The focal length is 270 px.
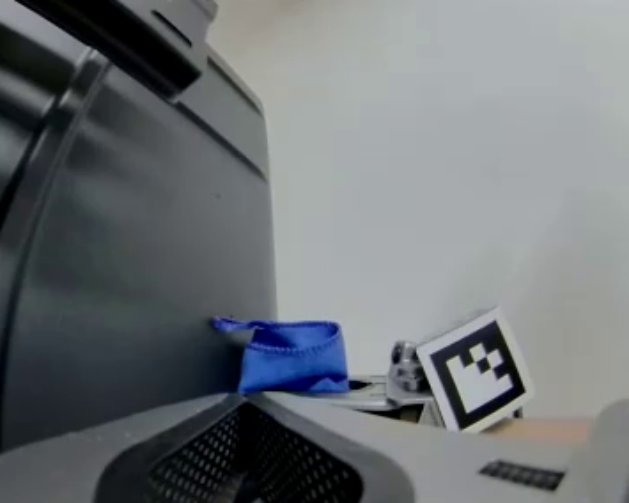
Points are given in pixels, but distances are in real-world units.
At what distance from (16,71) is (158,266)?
165mm

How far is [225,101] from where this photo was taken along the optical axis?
1.059 feet

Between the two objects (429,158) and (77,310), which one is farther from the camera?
(429,158)

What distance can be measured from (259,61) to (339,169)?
617 millimetres

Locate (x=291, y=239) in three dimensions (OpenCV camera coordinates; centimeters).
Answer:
(-5.0, -2.6, 60.5)

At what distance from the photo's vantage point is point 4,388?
55 mm

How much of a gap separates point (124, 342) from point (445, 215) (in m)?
0.509

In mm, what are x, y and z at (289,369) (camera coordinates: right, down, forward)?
(-15, 88, 191)

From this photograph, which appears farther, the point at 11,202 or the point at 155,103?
the point at 155,103

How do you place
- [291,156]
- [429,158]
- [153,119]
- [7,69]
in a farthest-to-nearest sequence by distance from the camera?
[291,156] → [429,158] → [153,119] → [7,69]

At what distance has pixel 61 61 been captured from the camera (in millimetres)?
108

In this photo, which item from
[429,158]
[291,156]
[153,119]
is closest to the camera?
[153,119]

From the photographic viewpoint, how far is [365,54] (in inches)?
25.91

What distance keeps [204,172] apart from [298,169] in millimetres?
428

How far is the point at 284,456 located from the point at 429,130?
60.2cm

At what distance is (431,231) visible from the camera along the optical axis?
1.593 feet

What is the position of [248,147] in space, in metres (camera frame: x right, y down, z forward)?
(-0.084, -0.145, 0.350)

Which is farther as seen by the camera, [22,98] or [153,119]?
[153,119]

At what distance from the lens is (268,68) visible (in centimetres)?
82.2

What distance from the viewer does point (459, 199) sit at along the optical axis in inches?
18.77

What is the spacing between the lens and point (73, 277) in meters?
0.102

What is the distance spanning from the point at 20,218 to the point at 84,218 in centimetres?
3.8

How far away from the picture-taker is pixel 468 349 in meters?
0.161
